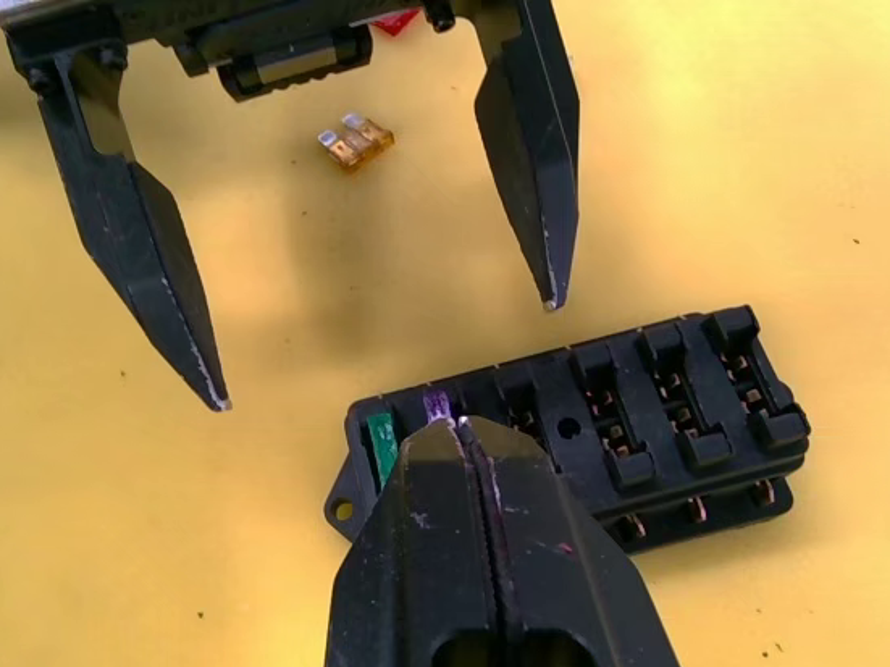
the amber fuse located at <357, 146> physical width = 17 mm.
